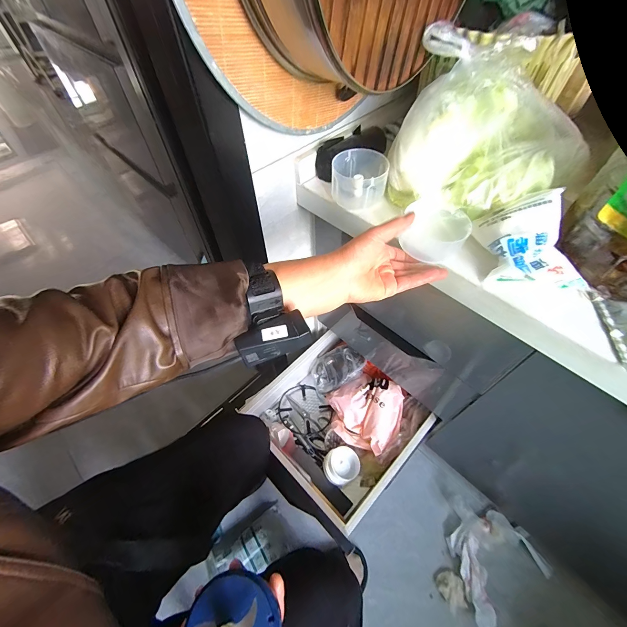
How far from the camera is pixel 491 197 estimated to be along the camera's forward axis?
0.414 metres

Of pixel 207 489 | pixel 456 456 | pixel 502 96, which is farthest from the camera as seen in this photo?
pixel 456 456

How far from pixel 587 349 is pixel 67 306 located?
0.510 m

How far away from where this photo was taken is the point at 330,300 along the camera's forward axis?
34.2cm

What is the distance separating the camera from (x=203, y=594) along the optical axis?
0.301 m

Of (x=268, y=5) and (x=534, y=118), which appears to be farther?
(x=534, y=118)

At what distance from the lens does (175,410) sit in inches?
42.06

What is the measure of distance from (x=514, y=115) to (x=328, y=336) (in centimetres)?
66.3

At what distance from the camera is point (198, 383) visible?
1.103 m

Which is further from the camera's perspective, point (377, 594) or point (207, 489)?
point (377, 594)

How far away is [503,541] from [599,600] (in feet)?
0.739

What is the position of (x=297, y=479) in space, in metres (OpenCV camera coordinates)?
(-0.038, 0.391, 0.725)

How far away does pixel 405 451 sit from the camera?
29.46 inches

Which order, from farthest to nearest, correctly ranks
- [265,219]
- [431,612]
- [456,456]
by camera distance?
1. [456,456]
2. [431,612]
3. [265,219]

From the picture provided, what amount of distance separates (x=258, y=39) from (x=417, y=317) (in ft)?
2.813

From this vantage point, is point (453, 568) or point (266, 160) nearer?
point (266, 160)

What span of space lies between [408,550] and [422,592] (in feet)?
0.291

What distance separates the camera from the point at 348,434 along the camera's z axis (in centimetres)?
83.8

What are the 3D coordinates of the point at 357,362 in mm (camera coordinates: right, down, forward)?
(128, 143, 898)

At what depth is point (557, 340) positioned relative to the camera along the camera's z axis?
37.5 cm

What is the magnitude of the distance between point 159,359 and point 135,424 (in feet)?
3.187

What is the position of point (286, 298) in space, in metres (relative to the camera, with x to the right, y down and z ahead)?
(-0.028, -0.016, 0.318)

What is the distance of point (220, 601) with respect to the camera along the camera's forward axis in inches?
11.40
